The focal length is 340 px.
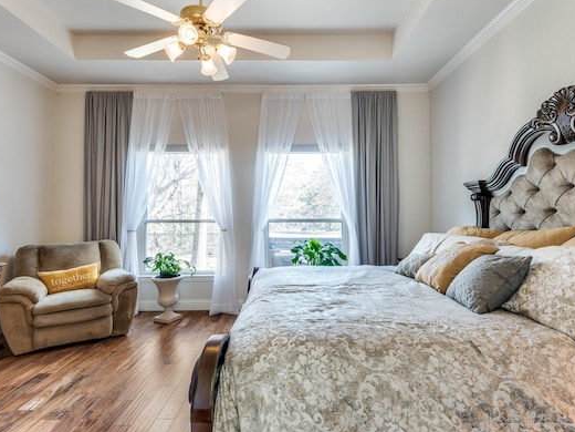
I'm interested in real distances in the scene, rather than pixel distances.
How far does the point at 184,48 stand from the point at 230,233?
2.34m

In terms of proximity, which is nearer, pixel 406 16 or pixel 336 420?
pixel 336 420

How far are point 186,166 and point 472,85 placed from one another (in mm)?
3226

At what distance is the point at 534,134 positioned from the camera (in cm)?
224

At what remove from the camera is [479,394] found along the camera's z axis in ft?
3.80

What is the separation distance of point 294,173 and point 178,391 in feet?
8.95

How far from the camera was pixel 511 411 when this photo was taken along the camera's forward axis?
1.13 meters

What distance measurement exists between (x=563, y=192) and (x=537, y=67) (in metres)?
0.95

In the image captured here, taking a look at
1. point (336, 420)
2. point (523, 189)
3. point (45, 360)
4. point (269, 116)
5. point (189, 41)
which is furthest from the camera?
point (269, 116)

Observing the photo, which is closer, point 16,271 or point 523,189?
point 523,189

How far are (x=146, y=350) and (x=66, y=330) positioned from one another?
725mm

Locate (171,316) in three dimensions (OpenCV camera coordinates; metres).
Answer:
(-1.29, 1.12, 3.85)

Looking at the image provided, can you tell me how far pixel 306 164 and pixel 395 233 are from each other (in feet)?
4.45

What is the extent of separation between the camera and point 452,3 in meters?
2.50

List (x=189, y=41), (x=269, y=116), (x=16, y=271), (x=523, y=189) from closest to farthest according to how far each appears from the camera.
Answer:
(x=189, y=41)
(x=523, y=189)
(x=16, y=271)
(x=269, y=116)

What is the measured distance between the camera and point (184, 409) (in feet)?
6.97

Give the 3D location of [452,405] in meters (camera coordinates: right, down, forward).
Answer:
(0.55, 0.63, 1.15)

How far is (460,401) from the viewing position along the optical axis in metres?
1.15

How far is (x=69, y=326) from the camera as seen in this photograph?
3039 mm

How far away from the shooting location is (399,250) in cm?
418

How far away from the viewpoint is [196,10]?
195 centimetres

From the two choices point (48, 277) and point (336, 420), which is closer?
point (336, 420)

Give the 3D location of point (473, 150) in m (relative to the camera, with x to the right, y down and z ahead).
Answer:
(1.73, -0.61, 3.19)
